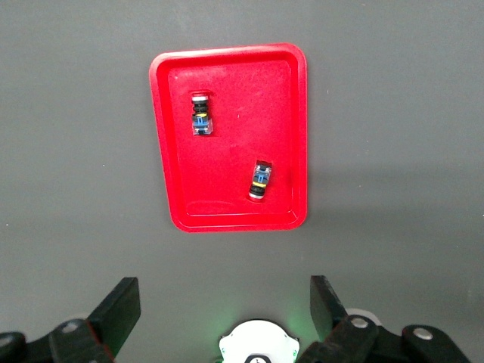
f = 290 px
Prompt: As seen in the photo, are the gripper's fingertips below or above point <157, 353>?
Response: above

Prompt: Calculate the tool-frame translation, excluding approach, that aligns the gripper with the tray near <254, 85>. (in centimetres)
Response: right by 2.8 and up by 20.6

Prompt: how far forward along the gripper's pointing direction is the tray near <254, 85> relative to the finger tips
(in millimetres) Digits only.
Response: 372

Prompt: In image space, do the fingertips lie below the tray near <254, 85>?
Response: yes

